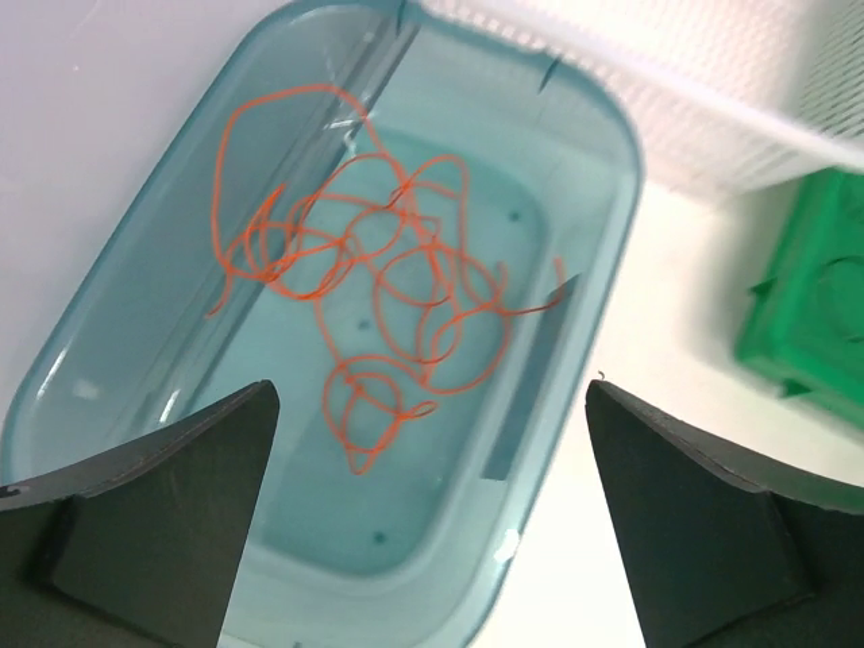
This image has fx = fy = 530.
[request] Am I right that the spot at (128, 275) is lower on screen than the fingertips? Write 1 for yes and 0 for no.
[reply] 0.
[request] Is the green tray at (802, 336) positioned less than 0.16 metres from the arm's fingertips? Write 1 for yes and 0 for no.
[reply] 0
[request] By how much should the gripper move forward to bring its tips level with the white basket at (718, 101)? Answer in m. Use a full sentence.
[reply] The approach depth from the fingertips to the white basket at (718, 101) is about 0.200 metres.
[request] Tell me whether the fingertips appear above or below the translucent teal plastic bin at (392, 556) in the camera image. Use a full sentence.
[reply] In the camera image, the fingertips are above the translucent teal plastic bin at (392, 556).
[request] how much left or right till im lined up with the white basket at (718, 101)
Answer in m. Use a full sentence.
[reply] Compared with the fingertips, the white basket at (718, 101) sits off to the side by 0.158 metres to the right.
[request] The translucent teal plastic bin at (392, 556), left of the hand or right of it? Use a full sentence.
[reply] Horizontally, the translucent teal plastic bin at (392, 556) is offset from the gripper to the left.
